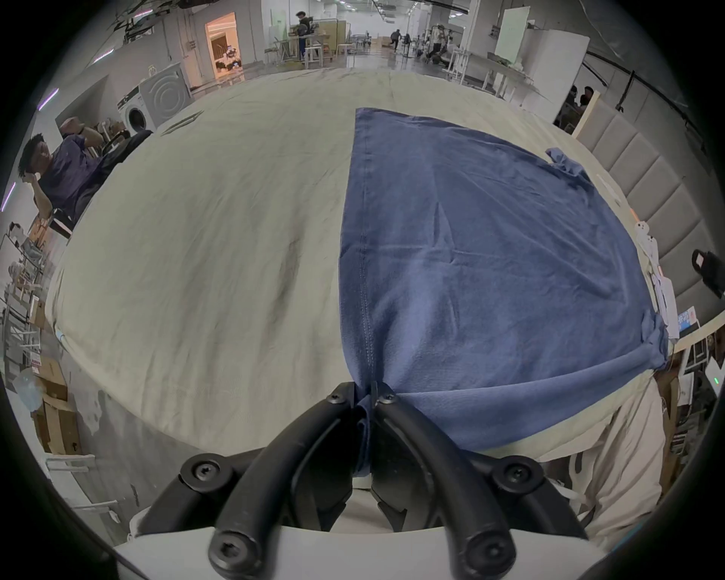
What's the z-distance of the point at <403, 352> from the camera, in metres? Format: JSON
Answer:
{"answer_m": 0.132}
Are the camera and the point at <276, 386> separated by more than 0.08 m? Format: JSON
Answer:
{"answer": true}
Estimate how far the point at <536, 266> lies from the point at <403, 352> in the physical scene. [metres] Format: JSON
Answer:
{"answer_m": 0.169}
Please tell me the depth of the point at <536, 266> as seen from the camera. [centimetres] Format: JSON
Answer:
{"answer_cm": 17.3}
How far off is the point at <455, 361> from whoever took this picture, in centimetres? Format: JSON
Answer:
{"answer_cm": 13.2}
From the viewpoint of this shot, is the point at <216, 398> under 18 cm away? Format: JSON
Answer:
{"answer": true}
